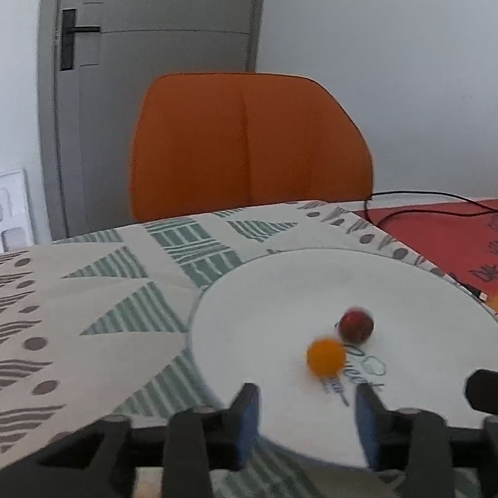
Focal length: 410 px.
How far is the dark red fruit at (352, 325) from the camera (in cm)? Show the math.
Real size ≈ 2.3 cm
Edge pixels: (341, 318), (369, 336)
Size in pixels = √((369 - 341)² + (336 - 318)²) = 33 px
Depth = focal length · real size / size in pixels = 410 · 2.3 / 33 = 28.6 cm
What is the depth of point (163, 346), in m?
0.260
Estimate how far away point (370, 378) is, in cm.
25.6
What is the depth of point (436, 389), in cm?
25.3
